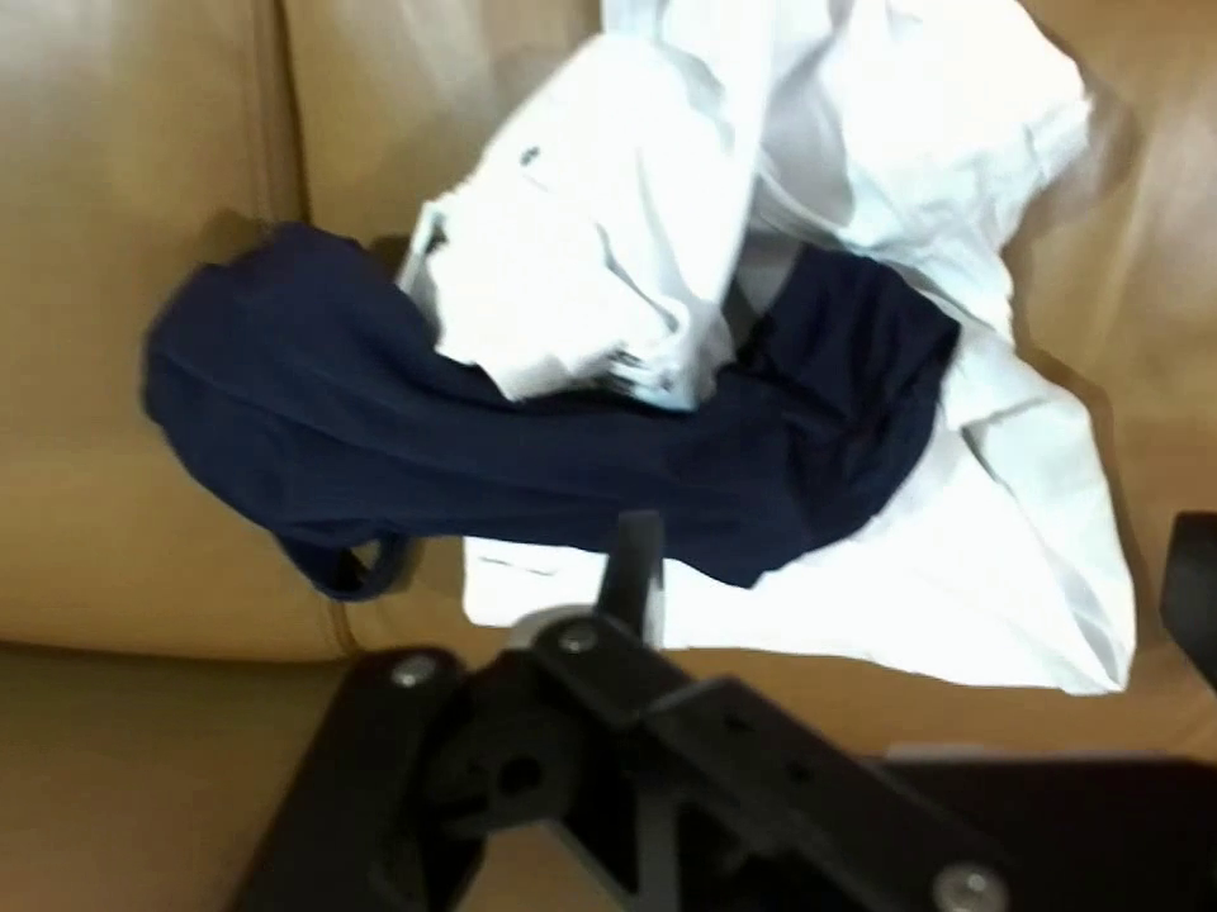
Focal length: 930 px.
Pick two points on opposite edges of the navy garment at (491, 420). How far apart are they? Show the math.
Real size: about 28.7 cm
Endpoints: (145, 403), (926, 442)
Size in the image = sqrt((926 - 145)^2 + (442 - 403)^2) = 782 px
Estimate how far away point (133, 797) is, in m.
0.515
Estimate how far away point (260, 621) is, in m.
0.559
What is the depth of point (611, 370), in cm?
30.0
